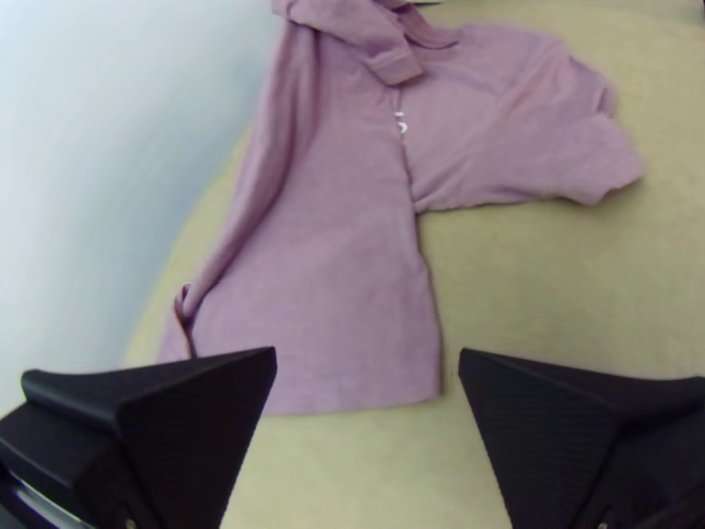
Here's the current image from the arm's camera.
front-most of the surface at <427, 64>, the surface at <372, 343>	The surface at <372, 343>
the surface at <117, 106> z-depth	0.388 m
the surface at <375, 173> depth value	0.286 m
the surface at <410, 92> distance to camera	0.317 m
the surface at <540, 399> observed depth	0.062 m
